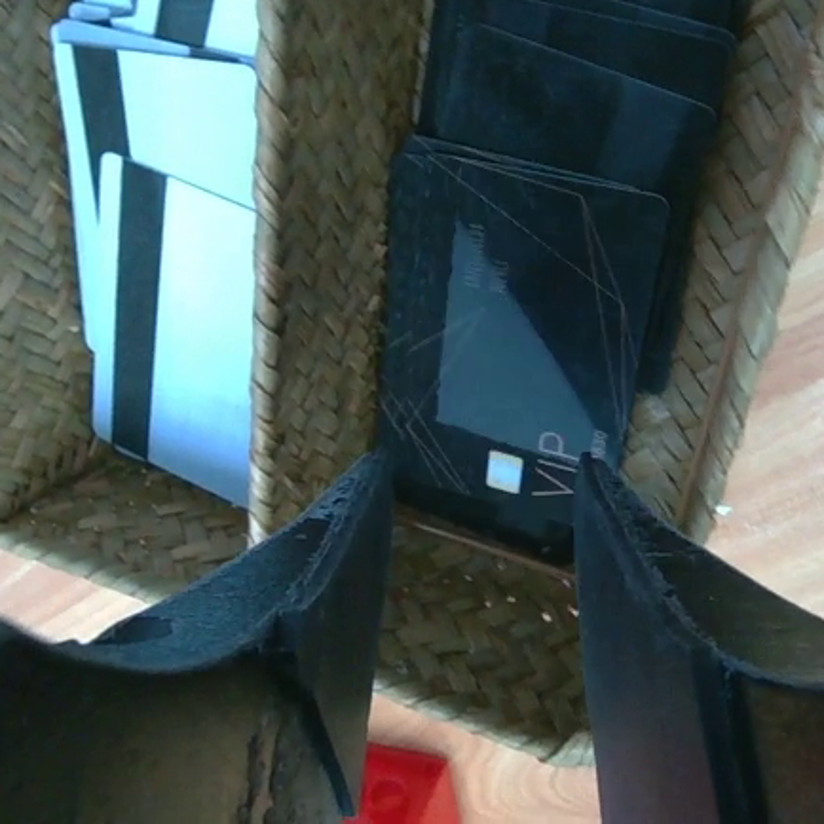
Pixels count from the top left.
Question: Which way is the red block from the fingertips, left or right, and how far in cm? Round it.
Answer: Close to 3 cm to the left.

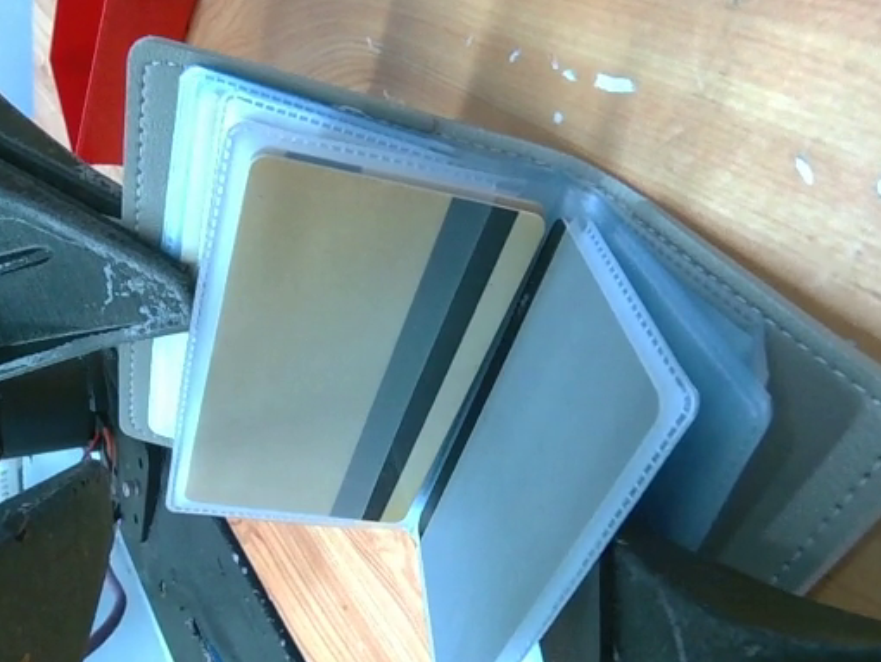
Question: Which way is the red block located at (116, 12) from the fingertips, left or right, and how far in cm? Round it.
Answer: Close to 8 cm to the left.

